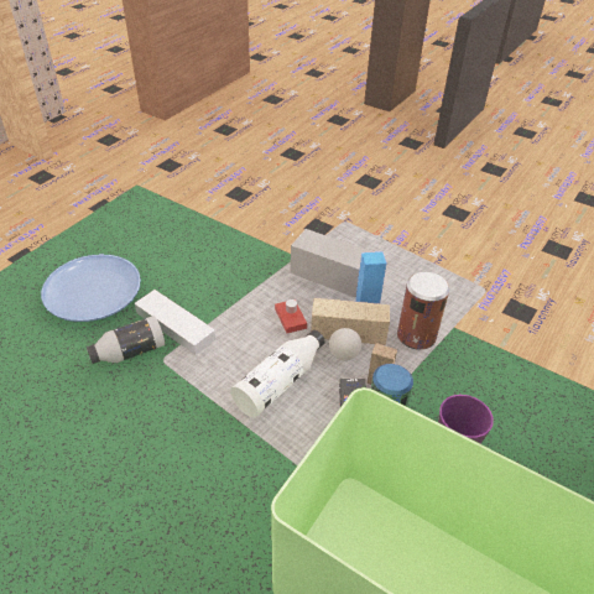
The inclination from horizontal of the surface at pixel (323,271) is 90 degrees.
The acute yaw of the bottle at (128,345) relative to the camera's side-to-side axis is 29 degrees.
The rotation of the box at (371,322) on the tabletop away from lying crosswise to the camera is 6 degrees.
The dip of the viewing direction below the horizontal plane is 44 degrees.
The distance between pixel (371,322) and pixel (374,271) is 8.5 cm.
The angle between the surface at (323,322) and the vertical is 2 degrees.
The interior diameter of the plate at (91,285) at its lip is 17.3 cm.
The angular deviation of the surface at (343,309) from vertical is 90 degrees.
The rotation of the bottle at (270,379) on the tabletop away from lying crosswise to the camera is 50 degrees.
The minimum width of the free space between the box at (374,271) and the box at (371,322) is 2.5 cm.
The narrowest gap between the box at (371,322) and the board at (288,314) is 0.8 cm.
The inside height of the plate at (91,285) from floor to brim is 1.8 cm.
